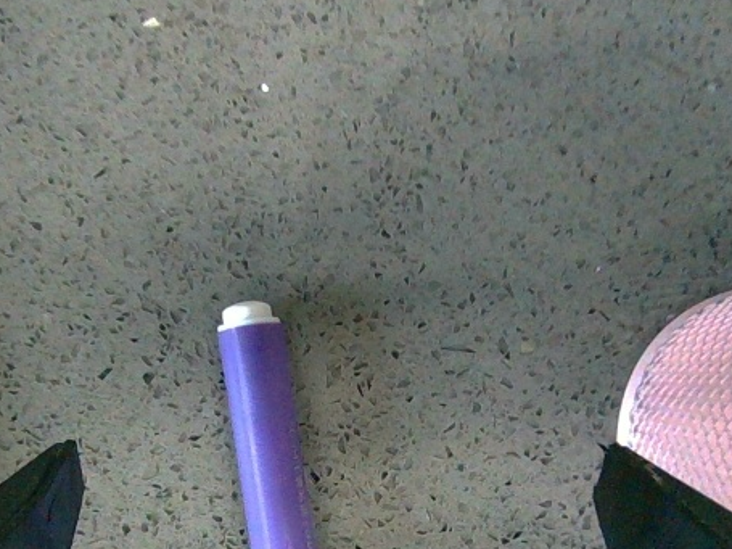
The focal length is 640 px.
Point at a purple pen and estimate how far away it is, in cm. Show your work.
Pixel: (253, 342)
Edges: (245, 513), (308, 503)
Size in the image = √((308 − 245)² + (513 − 503)²) = 64 px
Physical size ≈ 1.5 cm
Depth = focal length × physical size ÷ size in the image = 640 × 1.5 ÷ 64 = 15.0 cm
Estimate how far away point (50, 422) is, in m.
0.163
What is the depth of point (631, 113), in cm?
17.0
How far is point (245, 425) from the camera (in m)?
0.152
